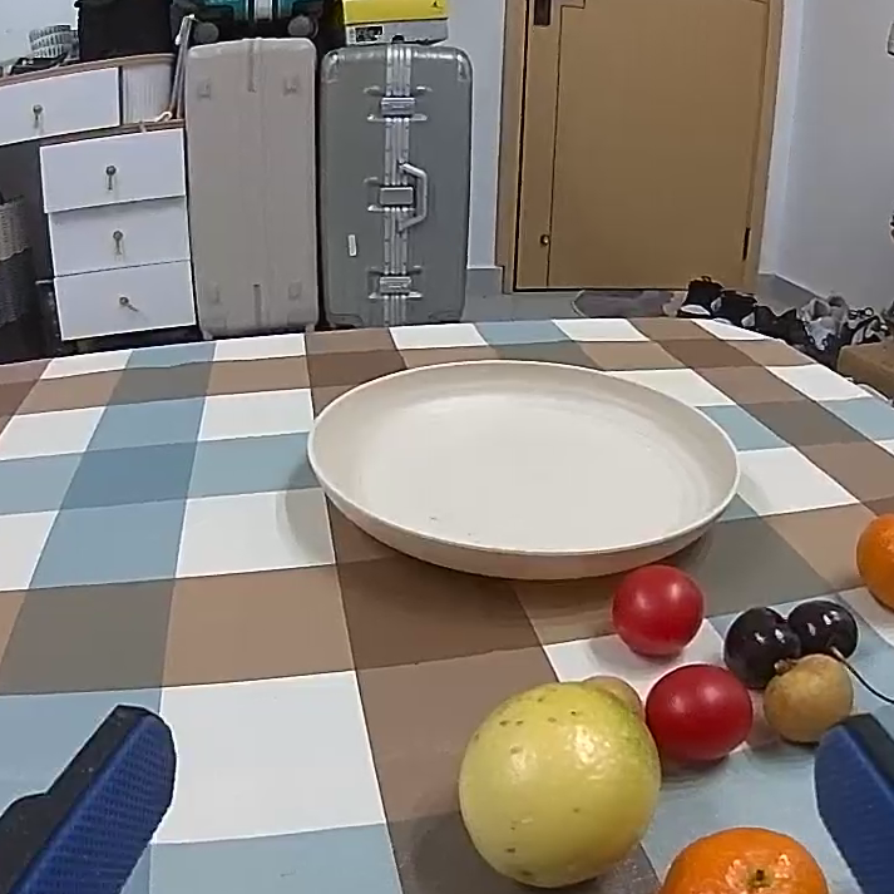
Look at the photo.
object width the red fruit at pixel (657,606) - 4 centimeters
nearer to lens (the yellow-green fruit at pixel (561,776) / the cream plate) - the yellow-green fruit
est. distance the cream plate at pixel (532,470) to the red fruit at pixel (657,606) - 15 centimeters
distance from camera to the red fruit at pixel (657,606) - 29 centimeters
